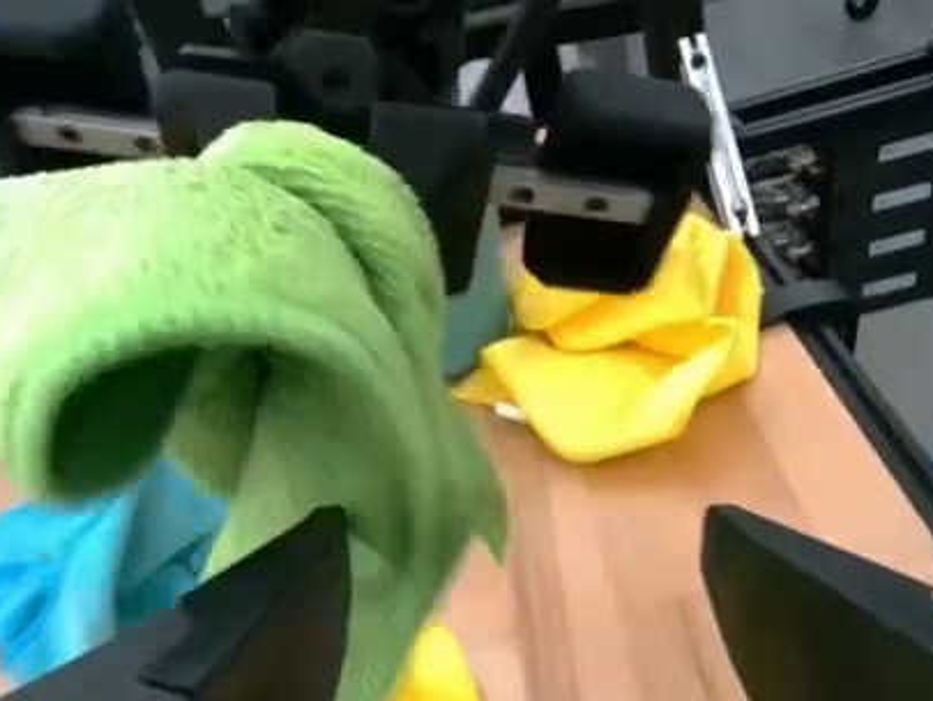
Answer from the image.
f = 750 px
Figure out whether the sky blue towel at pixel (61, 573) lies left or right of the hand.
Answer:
Left
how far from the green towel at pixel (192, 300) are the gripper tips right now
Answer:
Around 5.8 cm
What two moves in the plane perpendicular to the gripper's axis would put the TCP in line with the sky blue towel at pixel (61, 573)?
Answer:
21.6 cm to the left / 14.8 cm down
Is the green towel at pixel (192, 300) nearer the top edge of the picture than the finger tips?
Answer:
Yes
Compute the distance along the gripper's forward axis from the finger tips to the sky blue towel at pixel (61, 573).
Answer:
Around 23.7 cm
